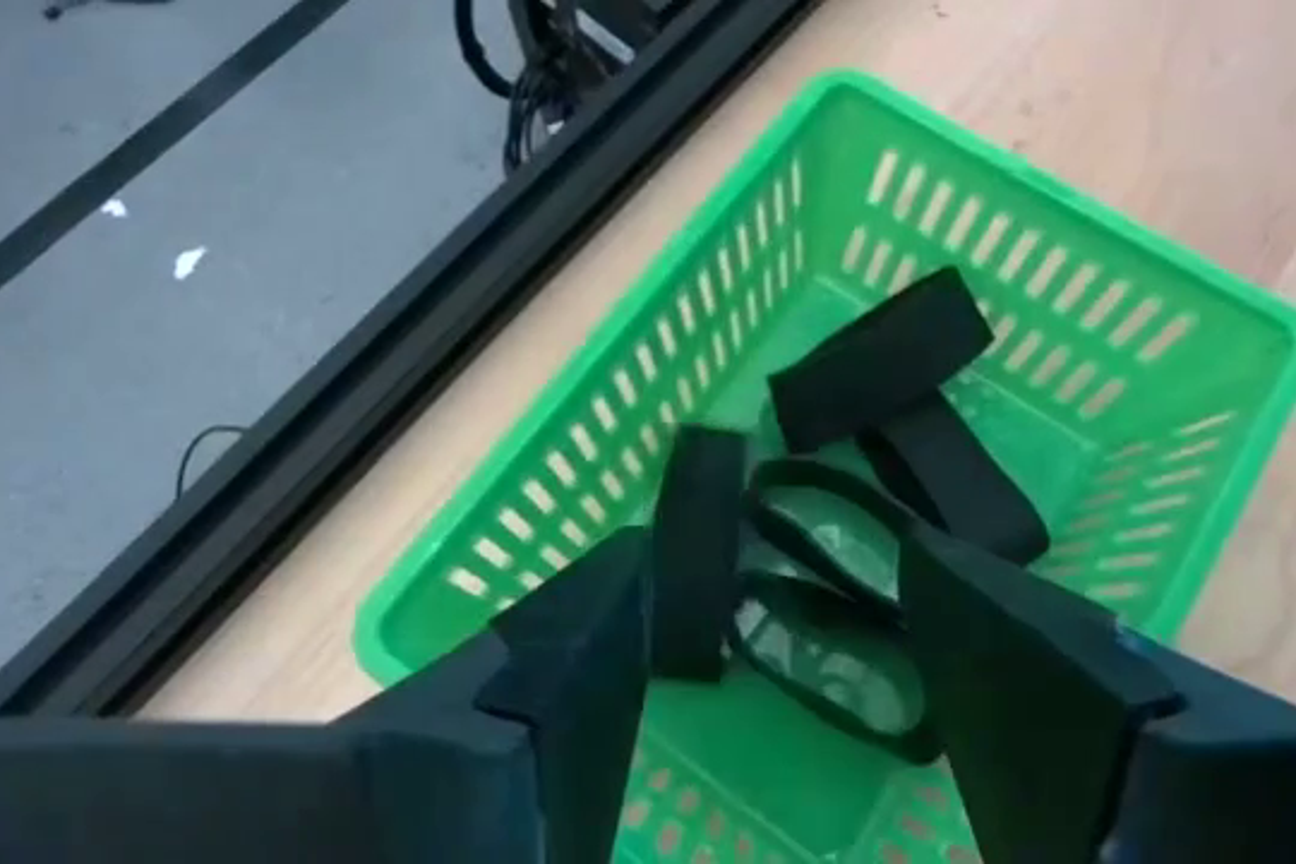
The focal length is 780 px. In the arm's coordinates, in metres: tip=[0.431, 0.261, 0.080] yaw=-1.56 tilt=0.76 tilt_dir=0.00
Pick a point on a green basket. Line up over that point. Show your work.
Green basket: at (1129, 392)
Where the gripper would land: (752, 650)
Gap right in the image ≈ 0.087 m
Gap up in the image ≈ 0.053 m
Image right, in the arm's axes = (cos(yaw), sin(yaw)) = (cos(-1.56), sin(-1.56)) = (0.011, -1.000)
Image up, in the arm's axes = (-sin(yaw), cos(yaw)) = (1.000, 0.011)
Move = gap right × image right + gap up × image up = 0.087 × (0.011, -1.000) + 0.053 × (1.000, 0.011) = (0.054, -0.086) m
Goal = tip + move = (0.431, 0.261) + (0.054, -0.086) = (0.485, 0.175) m
Length of the move = √(0.054² + (-0.086)²) = 0.102 m
Lined up to begin with (within 0.02 m)? 0.102 ≥ 0.02, so no
